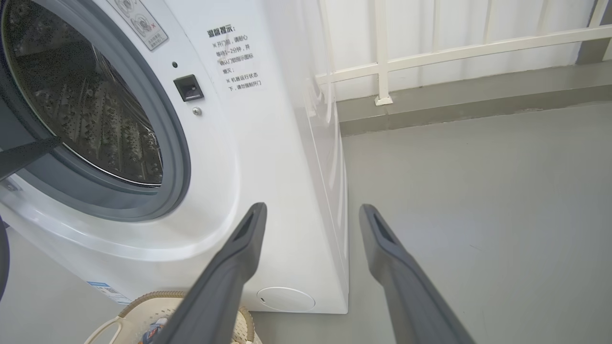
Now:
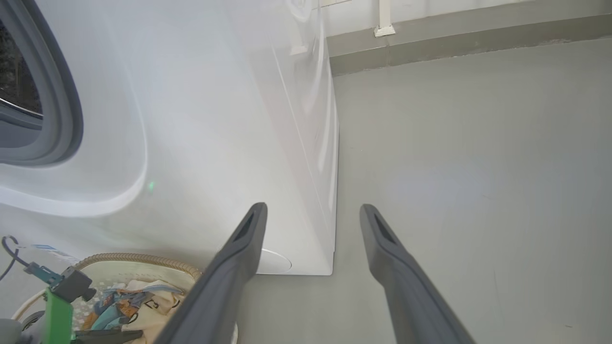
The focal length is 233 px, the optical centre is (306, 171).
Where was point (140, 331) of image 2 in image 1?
out of view
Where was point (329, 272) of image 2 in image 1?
[345, 311]
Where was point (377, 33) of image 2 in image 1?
[377, 103]
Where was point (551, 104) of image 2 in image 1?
[526, 166]
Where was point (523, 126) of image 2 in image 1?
[503, 186]
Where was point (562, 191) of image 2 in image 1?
[536, 242]
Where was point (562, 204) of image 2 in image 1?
[536, 253]
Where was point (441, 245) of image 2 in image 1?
[438, 289]
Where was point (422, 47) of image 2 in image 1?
[416, 115]
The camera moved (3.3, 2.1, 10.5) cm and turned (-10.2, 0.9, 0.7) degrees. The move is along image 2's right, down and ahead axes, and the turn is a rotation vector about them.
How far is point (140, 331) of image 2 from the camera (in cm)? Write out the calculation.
Same point in image 1: out of view, so can't triangulate
Depth by eye ≈ 31.4 cm
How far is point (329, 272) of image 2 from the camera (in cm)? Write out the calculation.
Same point in image 1: (345, 311)
Lens distortion: small
Corrected for the turn = (345, 311) rotated by (10.2, -0.9, -0.7) degrees = (339, 259)
Disparity in y = 259 − 272 = -13 px
Pixels from centre = 259 − 171 = 88 px
Depth = (focal length × move down − pixels from centre × move ahead) / disparity = (233 × 2.1 − 88 × 10.5) / (-13) = (489.3 − 924) / (-13) = -434.7 / (-13) = 33.4 cm
